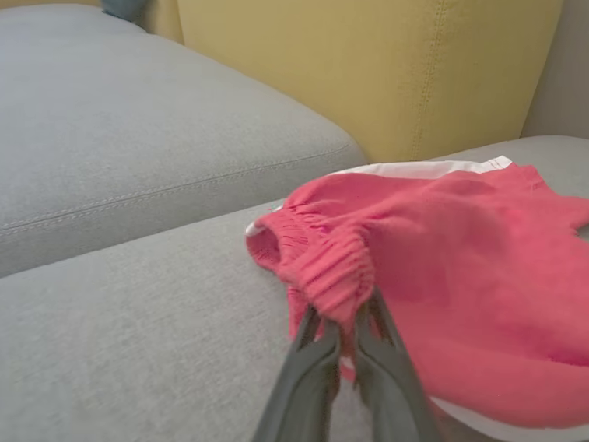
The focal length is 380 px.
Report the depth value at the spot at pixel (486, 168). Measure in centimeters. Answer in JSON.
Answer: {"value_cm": 38.2}
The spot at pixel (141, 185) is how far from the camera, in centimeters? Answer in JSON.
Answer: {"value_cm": 45.8}
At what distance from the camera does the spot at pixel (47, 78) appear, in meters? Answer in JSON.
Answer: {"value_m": 0.737}
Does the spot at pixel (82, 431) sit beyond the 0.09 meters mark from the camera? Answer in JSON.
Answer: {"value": true}
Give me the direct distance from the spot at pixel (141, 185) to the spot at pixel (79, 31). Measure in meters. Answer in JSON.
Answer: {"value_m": 1.103}
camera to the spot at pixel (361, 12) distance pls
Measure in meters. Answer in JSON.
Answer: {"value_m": 0.588}
